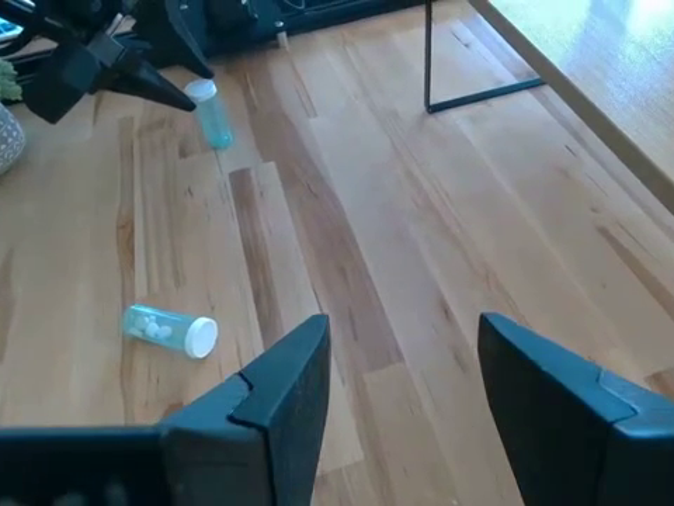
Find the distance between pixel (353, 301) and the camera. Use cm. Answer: 33.3
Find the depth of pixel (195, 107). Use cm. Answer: 41.1
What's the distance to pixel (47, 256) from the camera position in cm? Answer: 39.9
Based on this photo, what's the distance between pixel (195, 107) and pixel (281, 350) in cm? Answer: 37.6
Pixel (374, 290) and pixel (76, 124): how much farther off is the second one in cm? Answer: 17.9
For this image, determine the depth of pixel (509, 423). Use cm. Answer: 8.6
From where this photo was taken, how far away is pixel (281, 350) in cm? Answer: 8.4
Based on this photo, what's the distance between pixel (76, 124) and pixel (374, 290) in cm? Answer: 39.7
